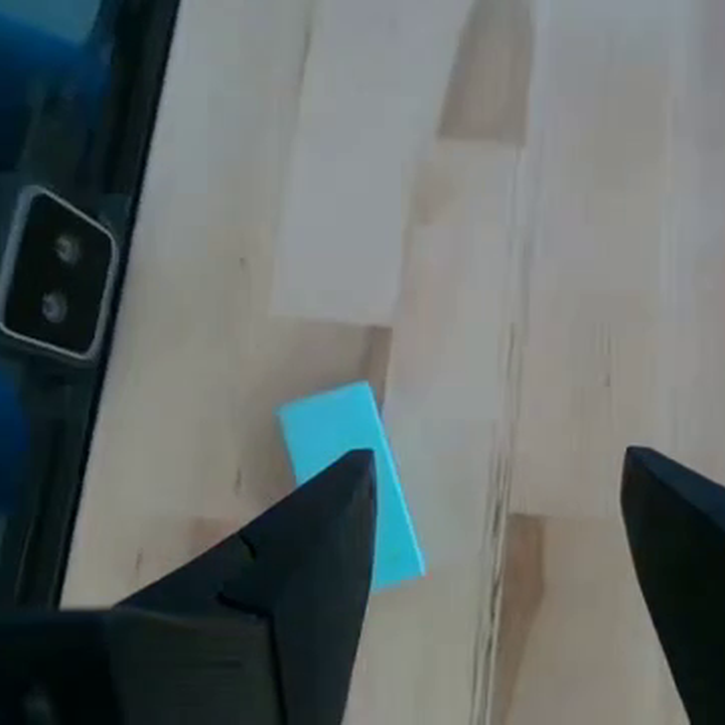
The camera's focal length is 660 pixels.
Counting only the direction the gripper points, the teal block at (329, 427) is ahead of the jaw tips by 85 millimeters.
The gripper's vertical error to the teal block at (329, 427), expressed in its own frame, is 33 millimeters down.
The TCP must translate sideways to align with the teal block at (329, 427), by 47 millimeters to the left.
